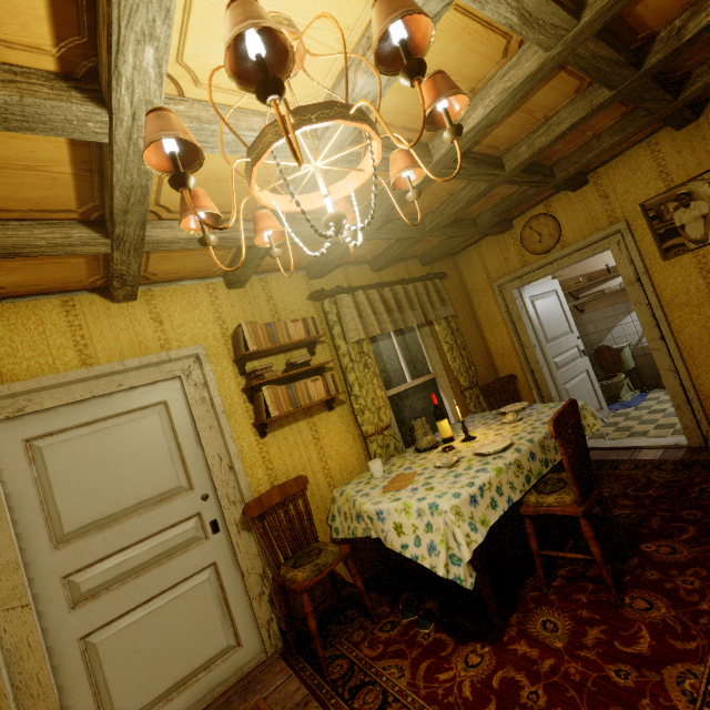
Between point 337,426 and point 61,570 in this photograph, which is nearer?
point 61,570

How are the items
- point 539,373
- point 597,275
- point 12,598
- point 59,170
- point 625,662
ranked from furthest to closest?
point 597,275
point 539,373
point 12,598
point 625,662
point 59,170

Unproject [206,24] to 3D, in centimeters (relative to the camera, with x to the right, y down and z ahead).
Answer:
(-47, -105, 113)

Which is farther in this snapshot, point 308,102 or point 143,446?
point 143,446

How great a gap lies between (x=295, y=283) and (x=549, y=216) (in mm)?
2936

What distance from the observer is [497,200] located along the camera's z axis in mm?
3551

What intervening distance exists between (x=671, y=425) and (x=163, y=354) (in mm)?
5369

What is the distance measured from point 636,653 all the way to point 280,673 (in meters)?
2.10

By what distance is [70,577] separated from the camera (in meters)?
2.17

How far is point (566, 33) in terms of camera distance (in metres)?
1.53

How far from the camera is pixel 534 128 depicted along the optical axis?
2434 mm

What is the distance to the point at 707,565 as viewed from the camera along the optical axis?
2070 millimetres

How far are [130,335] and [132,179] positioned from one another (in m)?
1.44

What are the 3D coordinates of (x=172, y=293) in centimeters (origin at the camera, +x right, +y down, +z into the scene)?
(-146, -49, 283)

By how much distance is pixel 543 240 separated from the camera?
4.09 meters

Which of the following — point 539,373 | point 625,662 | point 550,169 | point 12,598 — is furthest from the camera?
point 539,373

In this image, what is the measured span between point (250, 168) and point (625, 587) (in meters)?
2.94

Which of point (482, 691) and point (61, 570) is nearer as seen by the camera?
point (482, 691)

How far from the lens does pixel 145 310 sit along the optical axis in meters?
2.70

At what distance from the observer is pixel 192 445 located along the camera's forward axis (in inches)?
106

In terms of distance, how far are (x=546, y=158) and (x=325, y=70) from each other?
2353 mm

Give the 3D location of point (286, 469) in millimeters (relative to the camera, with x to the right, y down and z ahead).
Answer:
(-574, 966, 2986)

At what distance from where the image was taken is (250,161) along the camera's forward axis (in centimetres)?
109
